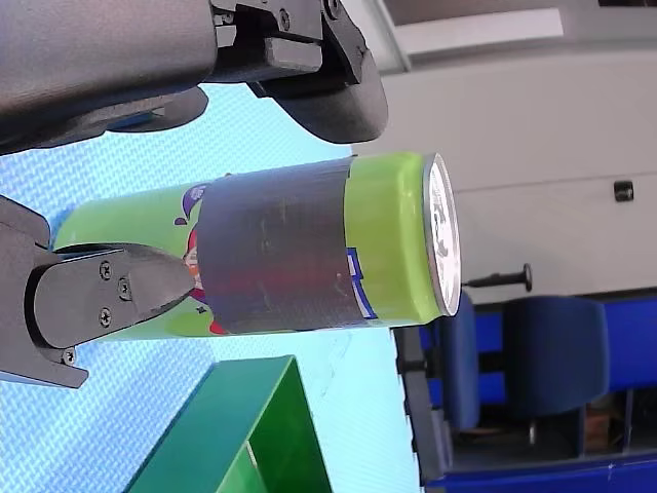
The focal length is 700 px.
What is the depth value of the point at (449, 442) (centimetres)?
302.8 centimetres
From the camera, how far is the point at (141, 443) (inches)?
11.6 inches
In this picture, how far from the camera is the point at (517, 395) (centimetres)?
232.3 centimetres
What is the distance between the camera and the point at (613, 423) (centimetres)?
283.1 centimetres
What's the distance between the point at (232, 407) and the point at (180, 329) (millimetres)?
93 millimetres
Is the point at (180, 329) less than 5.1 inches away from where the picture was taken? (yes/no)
no
